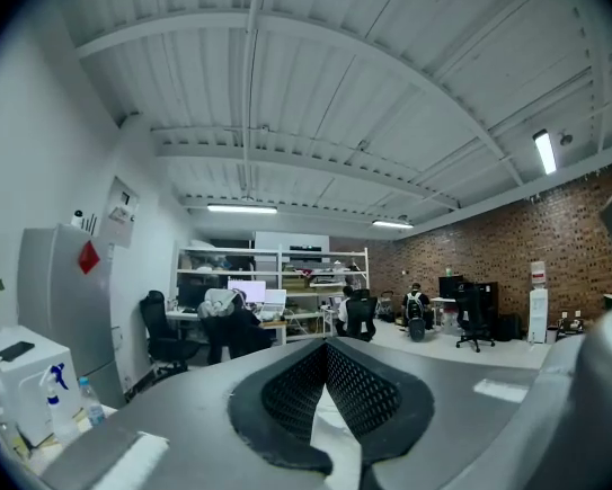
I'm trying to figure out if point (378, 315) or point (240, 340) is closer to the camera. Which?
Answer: point (240, 340)
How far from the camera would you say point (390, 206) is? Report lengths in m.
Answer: 3.51
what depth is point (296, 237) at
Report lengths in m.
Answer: 6.34
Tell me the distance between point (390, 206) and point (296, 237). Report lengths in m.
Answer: 3.65
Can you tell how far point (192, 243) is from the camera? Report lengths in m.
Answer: 3.27
